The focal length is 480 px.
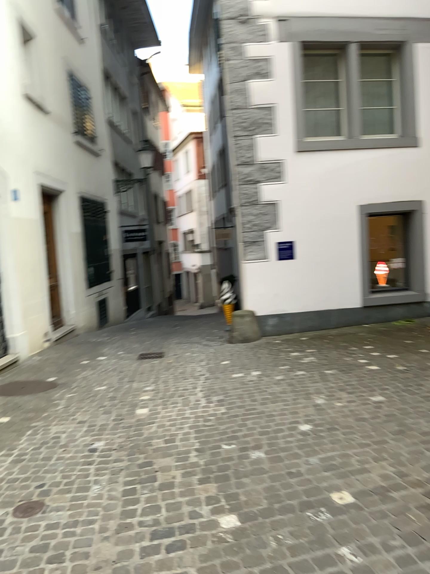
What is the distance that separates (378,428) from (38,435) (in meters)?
2.54

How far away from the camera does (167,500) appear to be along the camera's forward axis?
8.46 ft

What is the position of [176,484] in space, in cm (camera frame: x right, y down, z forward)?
(-21, 117, 274)

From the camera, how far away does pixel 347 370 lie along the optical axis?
470 centimetres

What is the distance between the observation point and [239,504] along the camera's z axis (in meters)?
2.45

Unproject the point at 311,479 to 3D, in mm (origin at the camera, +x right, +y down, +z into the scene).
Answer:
(530, 1083, 2607)

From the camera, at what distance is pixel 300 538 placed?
6.97 feet

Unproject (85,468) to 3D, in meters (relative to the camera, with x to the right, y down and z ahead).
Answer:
(-0.82, 1.20, 3.06)

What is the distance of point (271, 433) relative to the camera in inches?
131

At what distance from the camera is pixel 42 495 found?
2740 millimetres

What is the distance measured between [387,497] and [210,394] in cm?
224

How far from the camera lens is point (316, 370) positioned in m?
4.85

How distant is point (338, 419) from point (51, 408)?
8.43 feet

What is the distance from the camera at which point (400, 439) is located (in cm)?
301

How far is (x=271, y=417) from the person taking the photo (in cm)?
365
